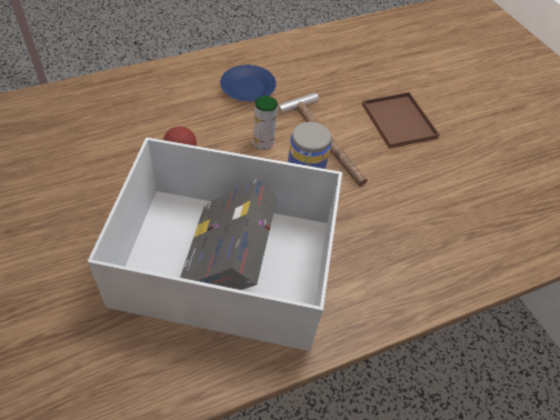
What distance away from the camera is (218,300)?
905 mm

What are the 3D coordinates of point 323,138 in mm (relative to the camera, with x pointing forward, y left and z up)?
(1126, -92, 152)

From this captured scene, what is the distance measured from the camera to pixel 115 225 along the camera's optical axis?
0.964m

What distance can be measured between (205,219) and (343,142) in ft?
1.443

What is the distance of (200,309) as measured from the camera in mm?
945

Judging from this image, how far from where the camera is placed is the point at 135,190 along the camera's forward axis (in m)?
1.040

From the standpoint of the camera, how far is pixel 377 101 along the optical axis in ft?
4.669

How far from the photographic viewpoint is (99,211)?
1149 millimetres

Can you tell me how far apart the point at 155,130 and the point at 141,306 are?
1.650ft

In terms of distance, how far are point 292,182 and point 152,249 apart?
0.323m

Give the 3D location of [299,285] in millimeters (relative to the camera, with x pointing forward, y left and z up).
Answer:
(1076, -38, -151)

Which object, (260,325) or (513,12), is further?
(513,12)

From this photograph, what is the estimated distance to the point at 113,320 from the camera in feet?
3.288

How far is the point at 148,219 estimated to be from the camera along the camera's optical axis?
3.751 feet

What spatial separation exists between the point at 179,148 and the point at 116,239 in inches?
8.74

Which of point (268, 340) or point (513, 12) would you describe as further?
point (513, 12)

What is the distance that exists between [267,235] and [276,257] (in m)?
0.123

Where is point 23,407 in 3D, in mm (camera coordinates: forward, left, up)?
(897, 438, -337)

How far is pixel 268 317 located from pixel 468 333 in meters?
1.311

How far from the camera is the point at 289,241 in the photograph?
3.729 feet
